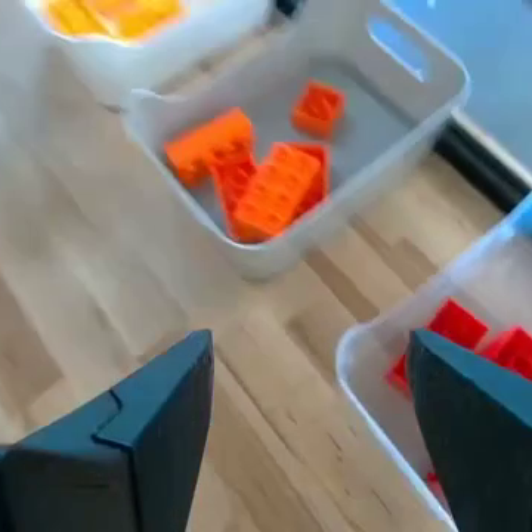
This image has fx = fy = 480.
* **Wrist image vertical direction from the tool axis for the orange-red studded block at (x=318, y=108):** up
* **lateral correction for the orange-red studded block at (x=318, y=108):** right
* **fingertips → the orange block at (x=280, y=186):** 0.23 m
* **remaining gripper advance to the orange-red studded block at (x=318, y=108):** 0.30 m
